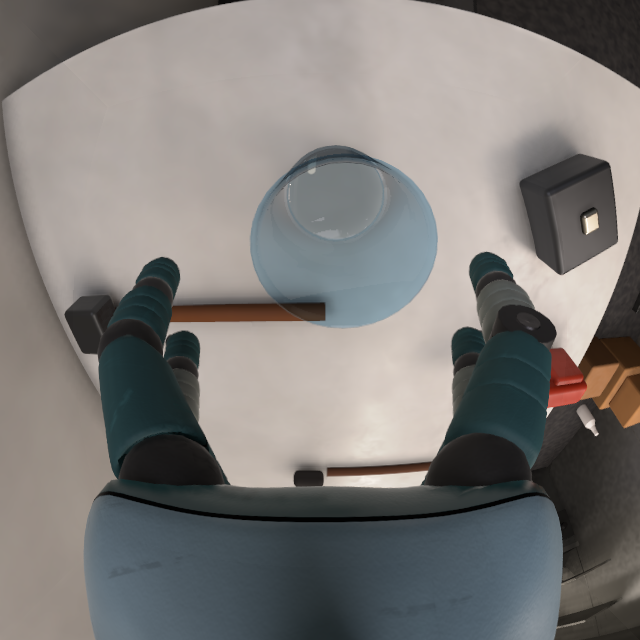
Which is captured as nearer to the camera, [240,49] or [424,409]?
[240,49]

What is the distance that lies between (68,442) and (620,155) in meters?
0.775

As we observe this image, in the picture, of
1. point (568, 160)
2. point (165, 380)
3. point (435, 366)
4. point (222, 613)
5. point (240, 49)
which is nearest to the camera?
point (222, 613)

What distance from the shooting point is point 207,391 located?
1.273ft

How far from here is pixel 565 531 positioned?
178.1 cm

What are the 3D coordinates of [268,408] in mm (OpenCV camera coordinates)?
(-68, 118, 403)

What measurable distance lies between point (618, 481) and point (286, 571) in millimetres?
3052

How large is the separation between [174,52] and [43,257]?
0.280 metres

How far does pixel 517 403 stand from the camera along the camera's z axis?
48mm

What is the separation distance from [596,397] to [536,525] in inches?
92.56

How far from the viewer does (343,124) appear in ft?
0.708

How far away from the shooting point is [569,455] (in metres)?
2.152

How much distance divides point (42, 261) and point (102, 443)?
29.7cm

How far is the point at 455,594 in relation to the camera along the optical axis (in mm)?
22

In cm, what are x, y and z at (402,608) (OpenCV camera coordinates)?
(0.8, 2.8, 2.1)

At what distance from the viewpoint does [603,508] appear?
152.4 cm

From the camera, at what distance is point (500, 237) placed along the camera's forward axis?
0.265 meters

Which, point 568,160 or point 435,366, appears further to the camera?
point 435,366

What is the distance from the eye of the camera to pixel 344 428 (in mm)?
427

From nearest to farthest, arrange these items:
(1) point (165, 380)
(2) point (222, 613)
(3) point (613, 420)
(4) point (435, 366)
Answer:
(2) point (222, 613) → (1) point (165, 380) → (4) point (435, 366) → (3) point (613, 420)

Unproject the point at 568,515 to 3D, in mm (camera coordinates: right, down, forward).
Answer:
(2396, 1885, 1937)

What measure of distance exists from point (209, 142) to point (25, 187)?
243 mm

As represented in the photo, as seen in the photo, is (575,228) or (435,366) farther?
(435,366)
